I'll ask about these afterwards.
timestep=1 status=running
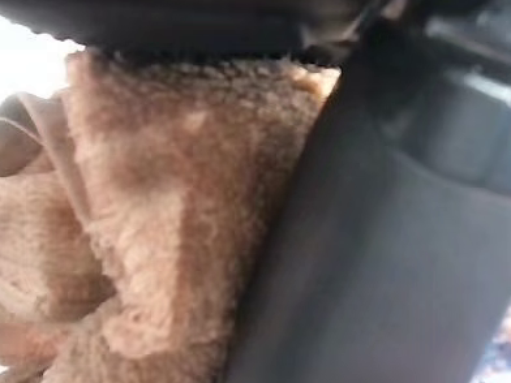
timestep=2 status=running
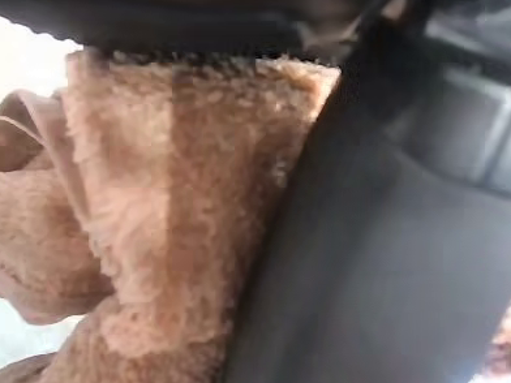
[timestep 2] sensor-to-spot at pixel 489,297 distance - 2.7 in
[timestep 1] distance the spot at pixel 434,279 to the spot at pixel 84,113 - 2.8 in
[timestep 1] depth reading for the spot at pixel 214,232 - 3.2 in
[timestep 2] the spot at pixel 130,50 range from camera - 2.9 in
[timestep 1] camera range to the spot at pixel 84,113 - 2.9 in
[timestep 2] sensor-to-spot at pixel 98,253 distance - 3.2 in
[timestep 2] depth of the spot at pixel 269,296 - 3.2 in
